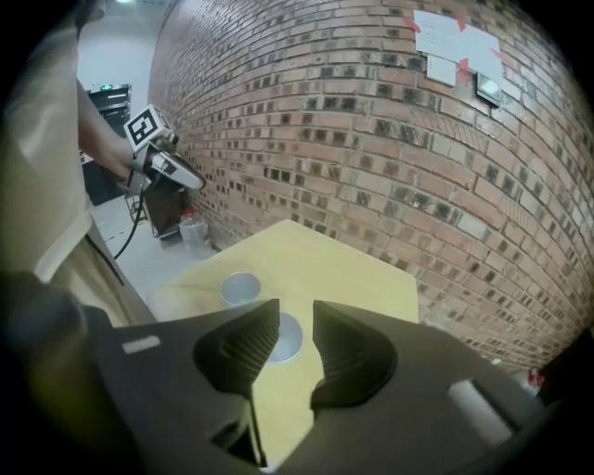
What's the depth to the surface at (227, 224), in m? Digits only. 1.050
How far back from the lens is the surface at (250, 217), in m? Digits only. 0.843
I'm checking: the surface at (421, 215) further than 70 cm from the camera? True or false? False.
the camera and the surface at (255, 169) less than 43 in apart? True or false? True.
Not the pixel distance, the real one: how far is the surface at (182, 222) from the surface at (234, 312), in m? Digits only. 1.463
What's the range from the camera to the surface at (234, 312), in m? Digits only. 0.079
